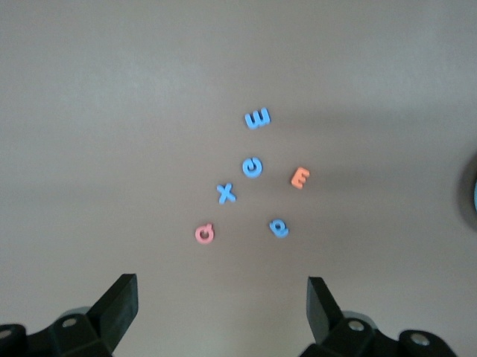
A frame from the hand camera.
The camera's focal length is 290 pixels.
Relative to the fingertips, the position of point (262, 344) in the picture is lower.
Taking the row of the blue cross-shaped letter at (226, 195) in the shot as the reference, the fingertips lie below it.
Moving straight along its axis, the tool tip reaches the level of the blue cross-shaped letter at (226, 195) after 34 cm.
